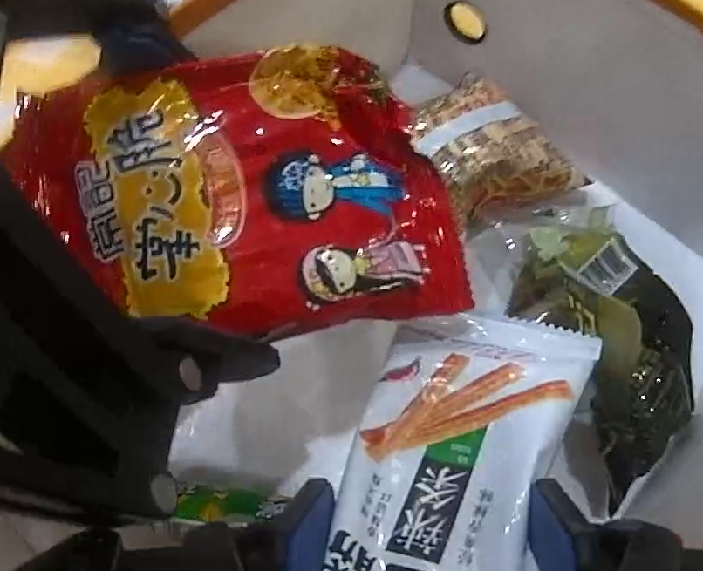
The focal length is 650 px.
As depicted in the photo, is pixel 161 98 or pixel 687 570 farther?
pixel 161 98

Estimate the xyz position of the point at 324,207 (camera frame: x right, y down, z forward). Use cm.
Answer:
(-0.7, -2.0, 16.7)

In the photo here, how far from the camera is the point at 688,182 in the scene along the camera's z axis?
0.823 ft

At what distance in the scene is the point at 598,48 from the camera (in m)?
0.234

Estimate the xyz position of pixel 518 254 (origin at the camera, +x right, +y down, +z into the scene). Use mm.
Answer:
(67, -13, 256)

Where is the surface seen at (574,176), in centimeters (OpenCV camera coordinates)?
(9.5, -4.8, 26.9)

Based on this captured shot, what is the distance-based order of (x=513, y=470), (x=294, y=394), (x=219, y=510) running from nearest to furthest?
(x=513, y=470)
(x=219, y=510)
(x=294, y=394)

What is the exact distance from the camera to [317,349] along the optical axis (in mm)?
253

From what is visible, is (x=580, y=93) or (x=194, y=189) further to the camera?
(x=580, y=93)

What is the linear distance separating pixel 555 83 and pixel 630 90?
3.7 centimetres

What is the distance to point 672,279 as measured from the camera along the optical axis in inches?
10.39

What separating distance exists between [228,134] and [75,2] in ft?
0.167

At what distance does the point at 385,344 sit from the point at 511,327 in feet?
0.276

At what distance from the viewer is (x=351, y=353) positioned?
25.2 cm

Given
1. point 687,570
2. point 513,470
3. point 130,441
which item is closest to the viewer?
point 687,570

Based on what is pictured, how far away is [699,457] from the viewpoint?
0.628 ft

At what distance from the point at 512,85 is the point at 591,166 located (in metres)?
0.053

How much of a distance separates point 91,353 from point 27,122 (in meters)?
0.082

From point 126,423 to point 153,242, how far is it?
0.182 feet

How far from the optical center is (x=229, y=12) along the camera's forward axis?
20.3 cm

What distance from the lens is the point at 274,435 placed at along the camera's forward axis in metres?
0.240

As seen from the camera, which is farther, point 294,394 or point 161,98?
point 294,394

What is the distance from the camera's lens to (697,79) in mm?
209
